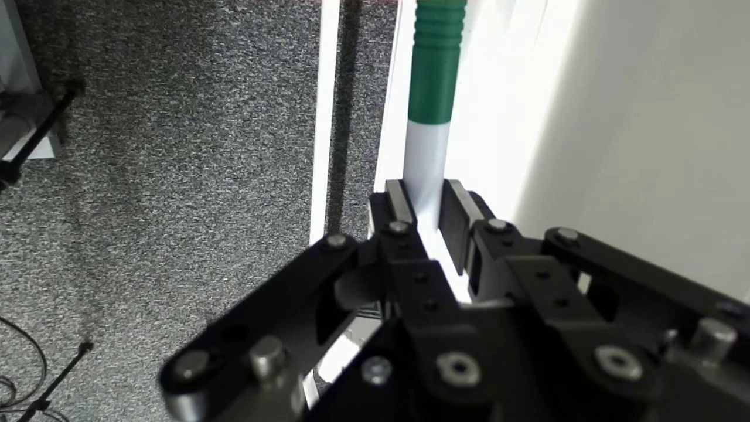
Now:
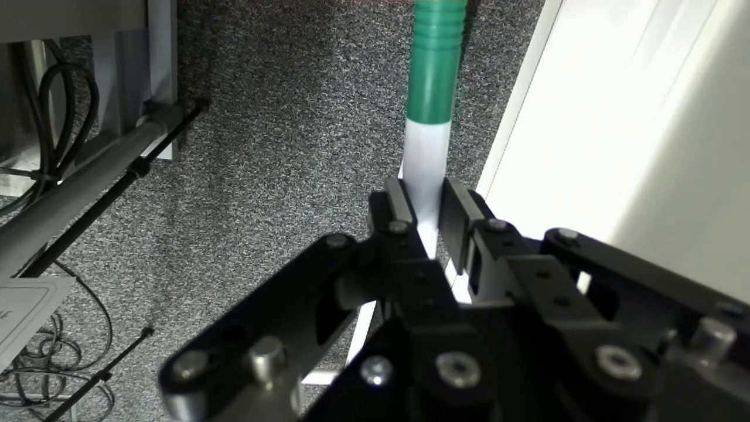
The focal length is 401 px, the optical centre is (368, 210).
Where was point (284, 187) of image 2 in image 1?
[198, 165]
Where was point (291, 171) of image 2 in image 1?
[201, 147]
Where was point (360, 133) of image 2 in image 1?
[268, 92]
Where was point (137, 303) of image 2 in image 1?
[64, 320]
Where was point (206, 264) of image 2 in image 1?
[132, 263]
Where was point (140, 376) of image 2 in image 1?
[92, 393]
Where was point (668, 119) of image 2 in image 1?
[569, 25]
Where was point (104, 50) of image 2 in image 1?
out of view
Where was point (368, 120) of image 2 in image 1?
[274, 78]
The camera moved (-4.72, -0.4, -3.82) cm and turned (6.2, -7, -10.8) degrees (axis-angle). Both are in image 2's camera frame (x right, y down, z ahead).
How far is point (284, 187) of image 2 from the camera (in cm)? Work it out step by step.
In image 1: (198, 165)
Lens distortion: small
Corrected for the turn = (198, 165) rotated by (-6.2, 7, 10.8) degrees = (261, 184)
Shift in x = 261 − 284 = -23 px
Pixels from centre = 261 − 368 = -107 px
Depth = (focal length × move right − pixels from centre × move ahead) ÷ shift = (401 × (-4.72) − (-107) × (-3.82)) ÷ (-23) = (-1892.72 − 408.74) ÷ (-23) = -2301.46 ÷ (-23) = 100.1 cm
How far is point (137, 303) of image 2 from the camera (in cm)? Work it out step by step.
In image 1: (64, 320)
Lens distortion: small
Corrected for the turn = (64, 320) rotated by (-6.2, 7, 10.8) degrees = (110, 305)
Shift in x = 110 − 137 = -27 px
Pixels from centre = 110 − 368 = -258 px
Depth = (focal length × move right − pixels from centre × move ahead) ÷ shift = (401 × (-4.72) − (-258) × (-3.82)) ÷ (-27) = (-1892.72 − 985.56) ÷ (-27) = -2878.28 ÷ (-27) = 106.6 cm
